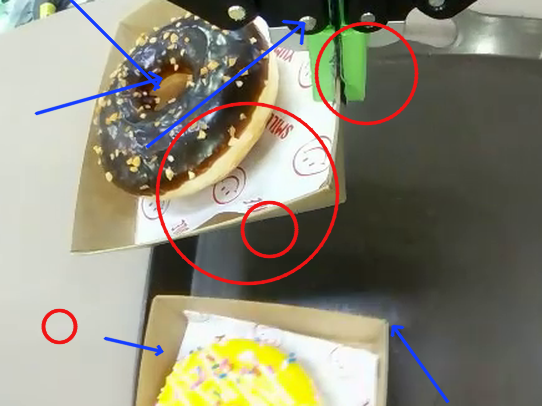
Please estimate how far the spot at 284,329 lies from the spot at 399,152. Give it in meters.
0.130 meters
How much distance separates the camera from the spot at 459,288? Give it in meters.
0.238 meters
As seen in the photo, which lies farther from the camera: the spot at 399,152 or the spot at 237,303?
The spot at 399,152
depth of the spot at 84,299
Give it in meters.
0.311 meters
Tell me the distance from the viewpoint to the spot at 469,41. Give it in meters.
0.282 meters
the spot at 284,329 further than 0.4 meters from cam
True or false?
False
